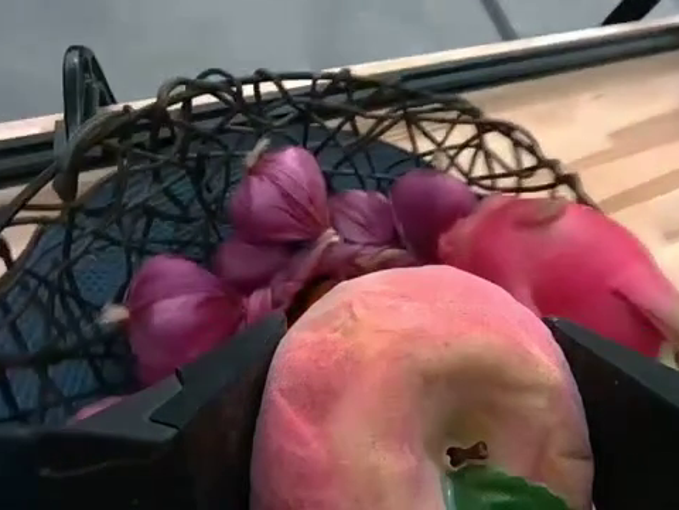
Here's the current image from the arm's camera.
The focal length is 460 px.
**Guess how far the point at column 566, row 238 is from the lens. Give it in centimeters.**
18.6

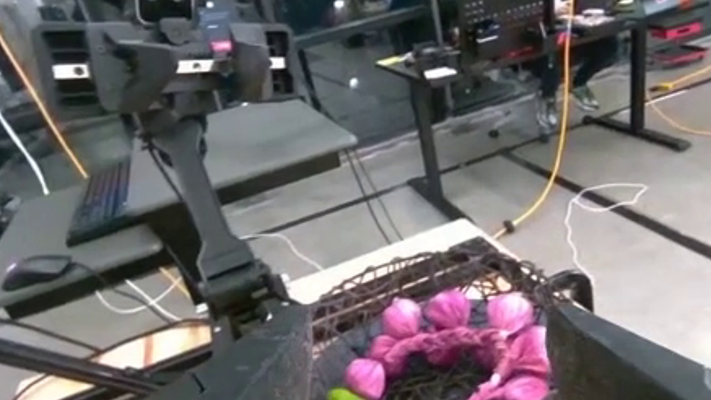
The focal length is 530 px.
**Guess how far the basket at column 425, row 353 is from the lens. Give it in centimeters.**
60.1

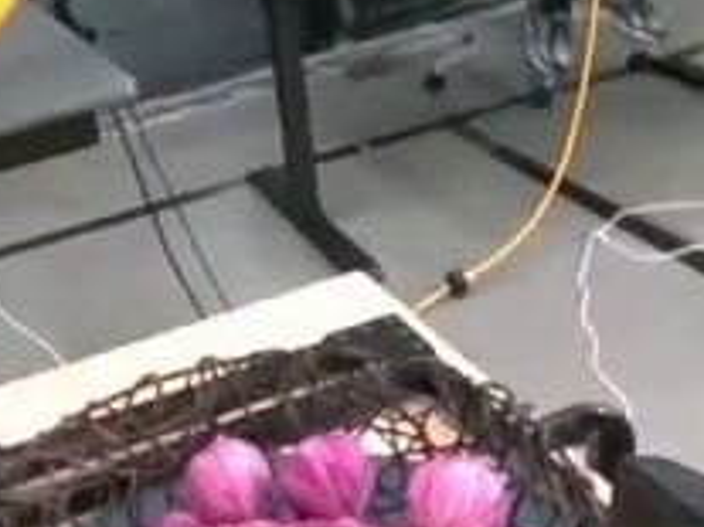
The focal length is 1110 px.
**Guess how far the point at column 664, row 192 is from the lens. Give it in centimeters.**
292.6

